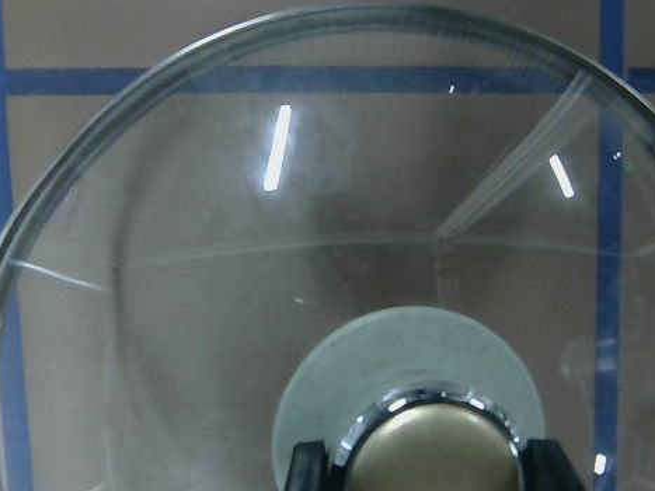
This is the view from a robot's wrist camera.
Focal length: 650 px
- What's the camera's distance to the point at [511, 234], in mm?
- 254 millimeters
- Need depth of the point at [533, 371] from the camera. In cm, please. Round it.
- 26 centimeters
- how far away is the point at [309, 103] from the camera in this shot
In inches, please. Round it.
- 10 inches
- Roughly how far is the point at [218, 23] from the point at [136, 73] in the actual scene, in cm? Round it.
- 4 centimeters
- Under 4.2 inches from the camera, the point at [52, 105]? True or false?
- false
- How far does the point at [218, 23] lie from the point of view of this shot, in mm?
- 248 millimeters
